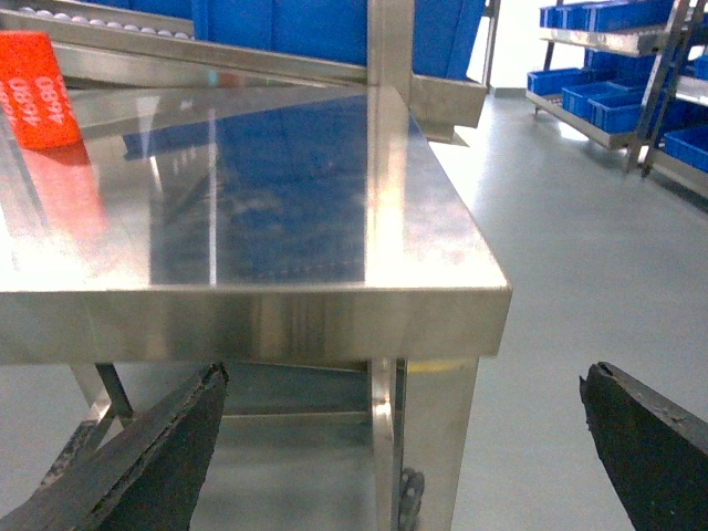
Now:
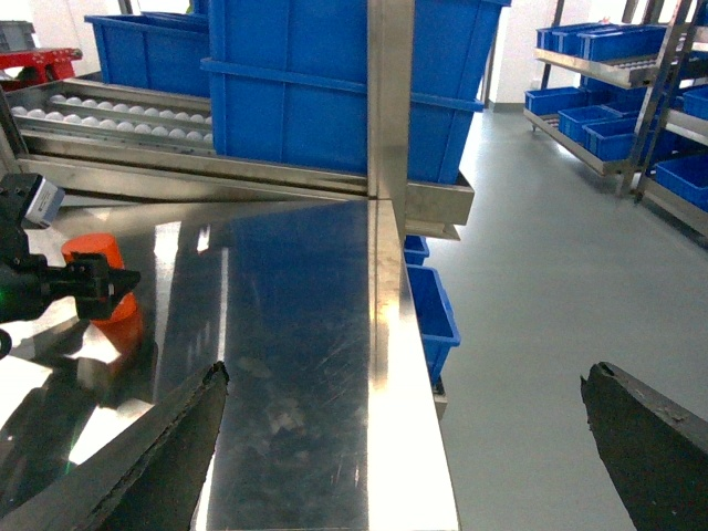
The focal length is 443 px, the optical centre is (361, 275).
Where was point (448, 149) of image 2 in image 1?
[457, 41]
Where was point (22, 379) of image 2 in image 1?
out of view
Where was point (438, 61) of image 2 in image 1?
out of view
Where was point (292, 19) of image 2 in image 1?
out of view
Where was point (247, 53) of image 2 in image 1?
out of view
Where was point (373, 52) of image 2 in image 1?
out of view
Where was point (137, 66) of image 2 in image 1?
out of view
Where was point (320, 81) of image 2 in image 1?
out of view
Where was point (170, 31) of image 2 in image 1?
out of view
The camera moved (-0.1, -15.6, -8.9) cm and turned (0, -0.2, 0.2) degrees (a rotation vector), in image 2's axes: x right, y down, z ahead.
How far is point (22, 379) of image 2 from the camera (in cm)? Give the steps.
In image 1: out of view, so can't triangulate
Depth ≈ 38.2 cm
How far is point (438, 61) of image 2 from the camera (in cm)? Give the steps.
In image 1: out of view, so can't triangulate
Depth ≈ 71.7 cm
